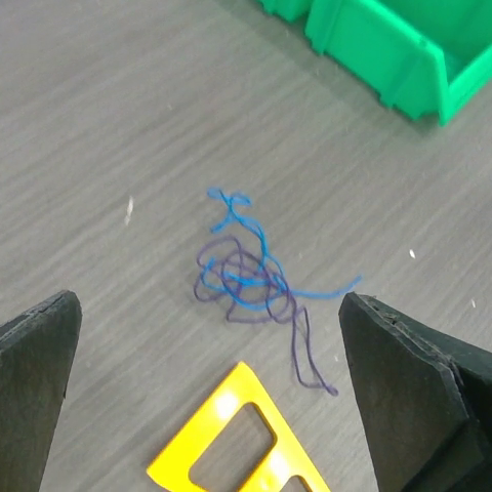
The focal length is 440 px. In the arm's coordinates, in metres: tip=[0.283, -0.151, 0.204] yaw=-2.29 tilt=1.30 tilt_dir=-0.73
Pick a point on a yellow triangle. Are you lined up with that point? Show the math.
Yellow triangle: pixel (287, 463)
Where the gripper would land if lowered vertically: (207, 381)
Gap right in the picture ≈ 0.054 m
Gap up in the picture ≈ -0.055 m
Picture right, in the arm's axes = (cos(yaw), sin(yaw)) = (cos(-2.29), sin(-2.29)) = (-0.659, -0.752)
Picture up, in the arm's axes = (-sin(yaw), cos(yaw)) = (0.752, -0.659)
Move = gap right × picture right + gap up × picture up = 0.054 × (-0.659, -0.752) + (-0.055) × (0.752, -0.659) = (-0.077, -0.004) m
Goal = tip + move = (0.283, -0.151) + (-0.077, -0.004) = (0.206, -0.155) m
Length of the move = √((-0.077)² + (-0.004)²) = 0.077 m
Lined up (within 0.02 m)? 0.077 ≥ 0.02, so no
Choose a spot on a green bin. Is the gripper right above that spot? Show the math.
Green bin: pixel (425, 48)
Where the gripper would land if lowered vertically: (207, 381)
Gap right in the picture ≈ 0.173 m
Gap up in the picture ≈ 0.251 m
Picture right, in the arm's axes = (cos(yaw), sin(yaw)) = (cos(-2.29), sin(-2.29)) = (-0.659, -0.752)
Picture up, in the arm's axes = (-sin(yaw), cos(yaw)) = (0.752, -0.659)
Move = gap right × picture right + gap up × picture up = 0.173 × (-0.659, -0.752) + 0.251 × (0.752, -0.659) = (0.075, -0.296) m
Goal = tip + move = (0.283, -0.151) + (0.075, -0.296) = (0.358, -0.447) m
Length of the move = √(0.075² + (-0.296)²) = 0.305 m
Lined up (within 0.02 m)? 0.305 ≥ 0.02, so no
